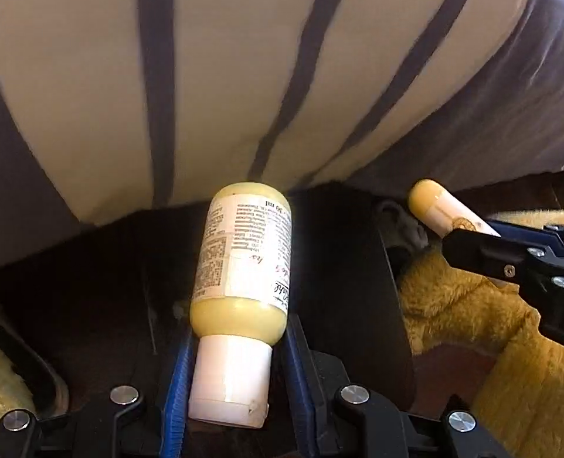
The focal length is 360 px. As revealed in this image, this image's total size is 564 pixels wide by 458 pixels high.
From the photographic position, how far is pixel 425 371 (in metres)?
0.50

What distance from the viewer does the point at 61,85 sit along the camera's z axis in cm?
8.4

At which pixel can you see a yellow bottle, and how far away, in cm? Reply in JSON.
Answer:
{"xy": [242, 264], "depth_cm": 10.9}

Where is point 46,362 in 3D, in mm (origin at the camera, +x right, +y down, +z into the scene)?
(-279, 161, 344)

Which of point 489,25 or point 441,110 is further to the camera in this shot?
point 441,110

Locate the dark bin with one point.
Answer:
(344, 282)

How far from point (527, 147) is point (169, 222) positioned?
31.0 cm

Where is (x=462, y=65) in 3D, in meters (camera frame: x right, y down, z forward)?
(0.086, -0.076, 0.142)

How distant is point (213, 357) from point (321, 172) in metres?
0.17

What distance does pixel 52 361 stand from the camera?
0.36m

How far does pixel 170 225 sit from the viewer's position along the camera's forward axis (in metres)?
0.24

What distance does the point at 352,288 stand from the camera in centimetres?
28.4

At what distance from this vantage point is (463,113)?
188 mm

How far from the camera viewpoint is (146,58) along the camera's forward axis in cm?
9.1

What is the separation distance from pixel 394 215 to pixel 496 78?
384 millimetres

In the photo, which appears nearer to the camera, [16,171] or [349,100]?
[16,171]

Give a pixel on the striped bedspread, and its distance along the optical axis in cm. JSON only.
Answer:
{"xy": [180, 6], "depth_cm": 8.0}

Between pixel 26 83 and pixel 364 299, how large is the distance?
10.43 inches

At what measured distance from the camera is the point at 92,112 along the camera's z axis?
99 millimetres

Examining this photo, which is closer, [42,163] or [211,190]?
[42,163]
